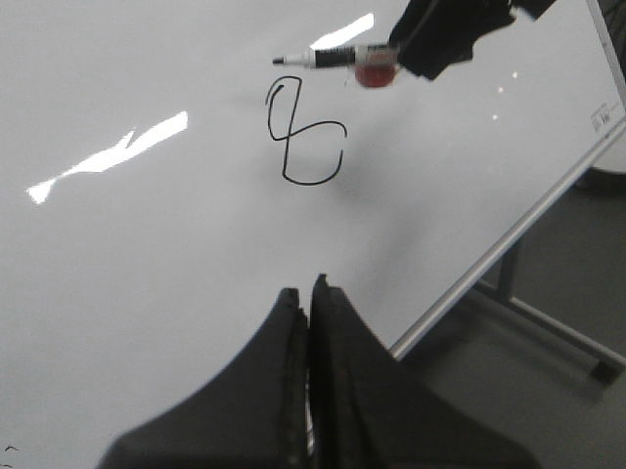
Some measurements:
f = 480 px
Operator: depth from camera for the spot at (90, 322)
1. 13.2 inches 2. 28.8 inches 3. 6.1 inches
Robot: 1
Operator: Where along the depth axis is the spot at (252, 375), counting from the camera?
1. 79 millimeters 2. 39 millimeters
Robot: 1
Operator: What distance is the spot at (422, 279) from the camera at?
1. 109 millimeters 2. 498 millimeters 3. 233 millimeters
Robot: 2
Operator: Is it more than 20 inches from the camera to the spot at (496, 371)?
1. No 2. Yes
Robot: 2
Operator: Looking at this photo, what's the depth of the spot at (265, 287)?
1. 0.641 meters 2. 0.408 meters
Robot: 2
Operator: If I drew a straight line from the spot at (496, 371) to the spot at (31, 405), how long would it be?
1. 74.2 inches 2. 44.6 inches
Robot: 2
